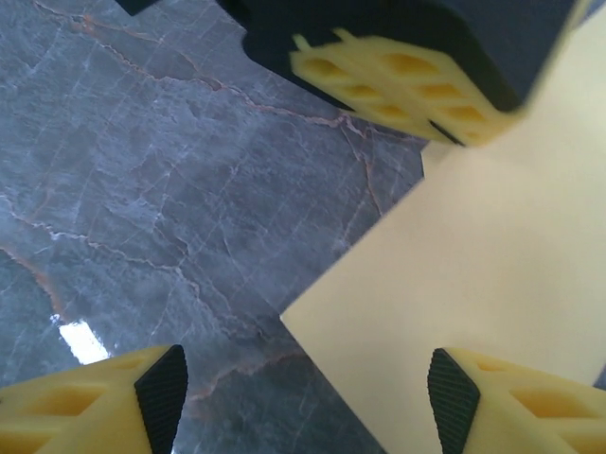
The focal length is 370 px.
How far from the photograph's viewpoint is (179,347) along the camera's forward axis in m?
0.090

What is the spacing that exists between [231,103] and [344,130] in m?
0.049

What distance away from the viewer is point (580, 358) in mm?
129

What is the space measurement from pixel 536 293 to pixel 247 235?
10.7 centimetres

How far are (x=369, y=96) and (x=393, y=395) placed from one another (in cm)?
9.8

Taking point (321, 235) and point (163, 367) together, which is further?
point (321, 235)

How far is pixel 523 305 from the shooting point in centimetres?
13.0

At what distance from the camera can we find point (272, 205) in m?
0.145

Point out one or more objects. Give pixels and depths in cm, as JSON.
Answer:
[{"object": "paper", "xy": [473, 284], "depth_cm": 13.0}]

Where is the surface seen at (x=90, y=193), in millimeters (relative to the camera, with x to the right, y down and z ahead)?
(-85, -12, 145)

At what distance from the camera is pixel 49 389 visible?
6.8 cm

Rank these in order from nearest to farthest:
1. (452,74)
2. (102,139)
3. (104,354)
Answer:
(452,74)
(104,354)
(102,139)

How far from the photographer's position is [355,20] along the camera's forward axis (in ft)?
0.186

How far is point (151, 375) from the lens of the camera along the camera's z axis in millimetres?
75

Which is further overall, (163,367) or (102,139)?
(102,139)

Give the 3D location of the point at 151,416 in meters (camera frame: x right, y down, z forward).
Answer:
(-0.032, 0.040, 0.075)

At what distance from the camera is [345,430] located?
0.125 m

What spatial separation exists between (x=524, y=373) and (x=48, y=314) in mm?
149
